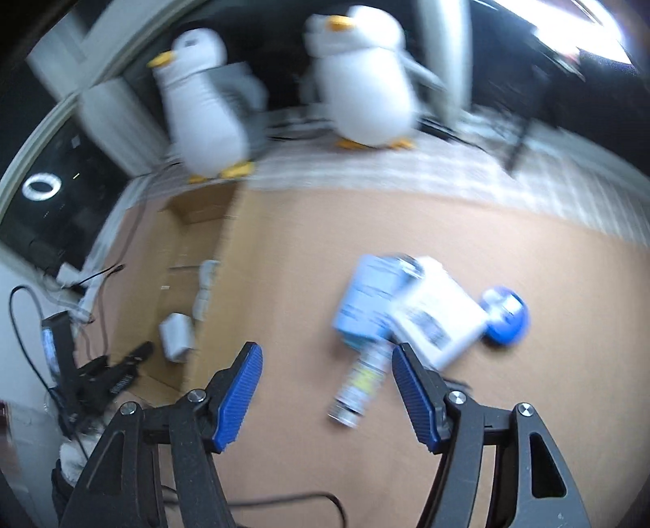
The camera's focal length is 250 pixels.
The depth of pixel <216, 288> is 21 centimeters.
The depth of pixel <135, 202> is 49 centimeters.
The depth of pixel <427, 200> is 26 centimeters.
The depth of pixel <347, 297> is 21 centimeters.
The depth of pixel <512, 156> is 23 centimeters.
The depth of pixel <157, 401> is 19 centimeters.
